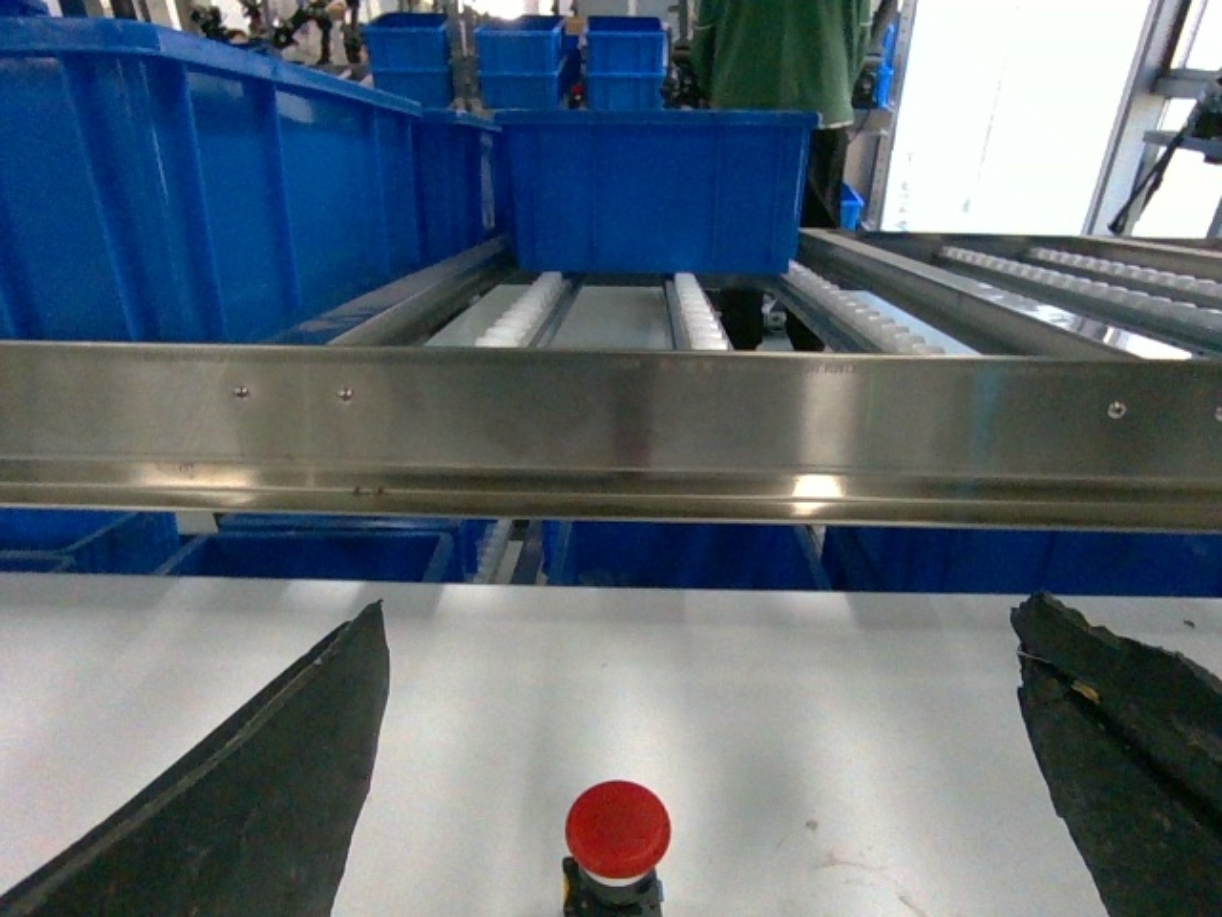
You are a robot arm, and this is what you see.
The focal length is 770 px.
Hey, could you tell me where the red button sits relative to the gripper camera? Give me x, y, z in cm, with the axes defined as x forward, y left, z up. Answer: (27.9, 0.4, -12.9)
